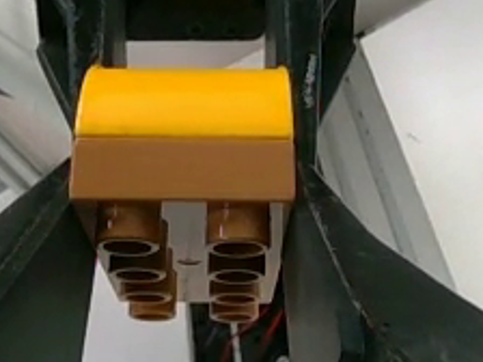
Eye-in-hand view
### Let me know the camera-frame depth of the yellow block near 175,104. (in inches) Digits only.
5

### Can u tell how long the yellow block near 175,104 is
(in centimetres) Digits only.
3

